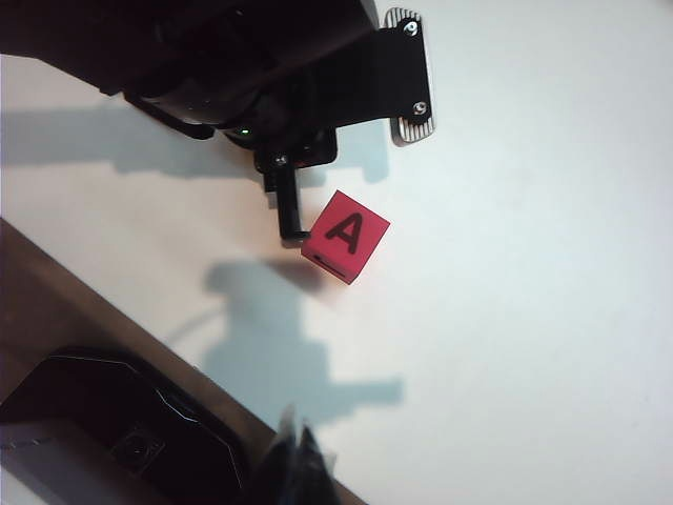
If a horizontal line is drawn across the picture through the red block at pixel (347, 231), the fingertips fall below it.
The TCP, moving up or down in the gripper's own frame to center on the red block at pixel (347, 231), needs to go 4 inches down.
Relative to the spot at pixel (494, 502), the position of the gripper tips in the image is higher.
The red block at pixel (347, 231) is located 11 inches from the end effector's fingertips.
